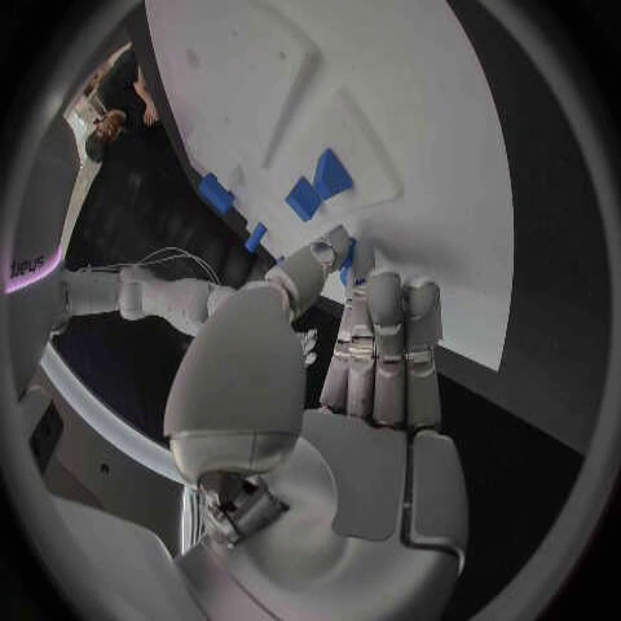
The picture puts the spot at (444, 199) at a depth of 6 cm.
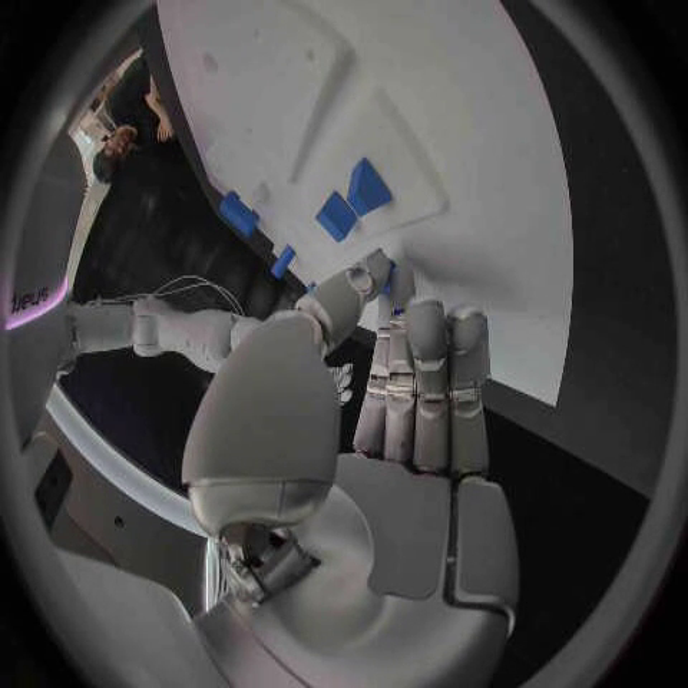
The picture puts the spot at (410, 220) at a depth of 9 cm.
